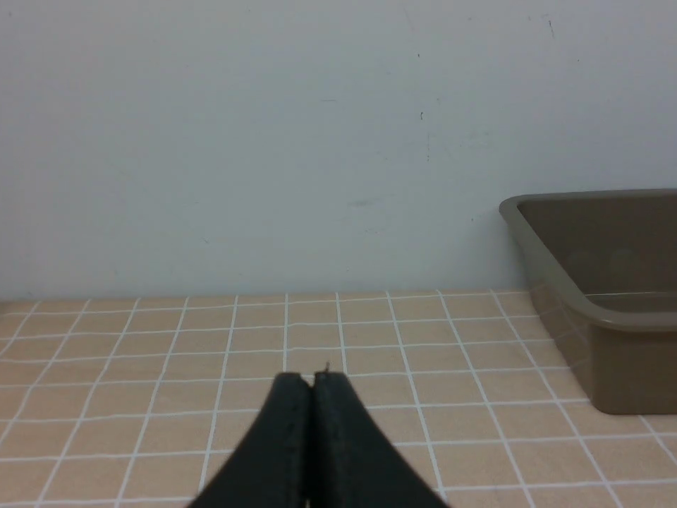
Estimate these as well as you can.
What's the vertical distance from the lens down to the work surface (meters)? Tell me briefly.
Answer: It's 0.271 m up.
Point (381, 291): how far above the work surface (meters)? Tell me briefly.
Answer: It's 0.000 m up.
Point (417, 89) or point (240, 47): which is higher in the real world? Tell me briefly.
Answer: Point (240, 47) is higher.
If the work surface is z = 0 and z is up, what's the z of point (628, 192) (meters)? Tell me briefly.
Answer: It's 0.092 m up.
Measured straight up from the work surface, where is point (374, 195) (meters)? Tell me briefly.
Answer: Its height is 0.090 m.
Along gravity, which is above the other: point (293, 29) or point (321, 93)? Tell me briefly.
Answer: It's point (293, 29).
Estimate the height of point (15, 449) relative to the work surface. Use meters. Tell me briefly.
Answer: It's 0.000 m up.
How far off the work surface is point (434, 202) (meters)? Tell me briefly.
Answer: Its height is 0.082 m.
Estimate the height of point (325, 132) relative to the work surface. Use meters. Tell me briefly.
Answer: Its height is 0.147 m.
